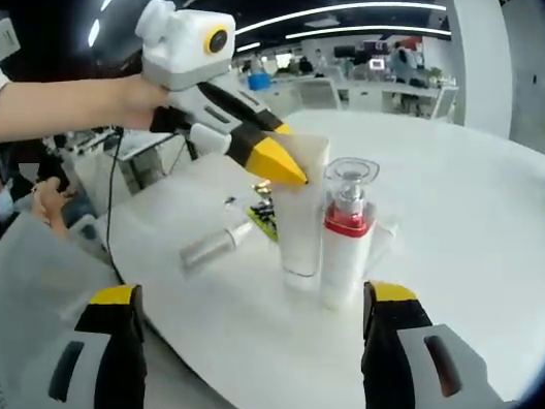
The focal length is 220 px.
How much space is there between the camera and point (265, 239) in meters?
0.349

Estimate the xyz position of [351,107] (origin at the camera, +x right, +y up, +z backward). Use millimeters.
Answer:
(900, 1050, -2155)

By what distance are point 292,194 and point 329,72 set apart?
3.659m

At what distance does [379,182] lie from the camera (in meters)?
0.435

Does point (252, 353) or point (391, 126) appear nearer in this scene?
point (252, 353)

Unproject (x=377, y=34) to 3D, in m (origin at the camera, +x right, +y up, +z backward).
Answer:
(2.418, 3.606, -3.289)

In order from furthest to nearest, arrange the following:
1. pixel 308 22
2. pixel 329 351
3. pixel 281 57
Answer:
pixel 281 57, pixel 308 22, pixel 329 351

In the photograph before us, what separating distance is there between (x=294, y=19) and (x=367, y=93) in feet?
11.322

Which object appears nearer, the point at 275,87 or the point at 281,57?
the point at 275,87

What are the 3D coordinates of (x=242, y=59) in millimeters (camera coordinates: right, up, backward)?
(-691, 3618, -4570)

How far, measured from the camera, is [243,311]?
0.798 ft

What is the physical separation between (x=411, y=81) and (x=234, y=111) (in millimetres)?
3262

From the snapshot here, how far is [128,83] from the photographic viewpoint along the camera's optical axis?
150mm

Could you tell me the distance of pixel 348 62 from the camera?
3.952 m

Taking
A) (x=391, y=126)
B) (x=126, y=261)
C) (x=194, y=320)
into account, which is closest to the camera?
(x=194, y=320)

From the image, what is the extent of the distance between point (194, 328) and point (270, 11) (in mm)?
5217

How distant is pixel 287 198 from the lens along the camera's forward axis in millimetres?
193

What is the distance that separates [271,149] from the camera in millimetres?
163

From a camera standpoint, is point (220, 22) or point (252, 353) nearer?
point (220, 22)

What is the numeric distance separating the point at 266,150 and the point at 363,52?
5258 mm

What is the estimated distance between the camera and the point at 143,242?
37.8 centimetres

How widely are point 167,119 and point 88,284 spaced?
14.10 inches

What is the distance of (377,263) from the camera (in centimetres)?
26.9
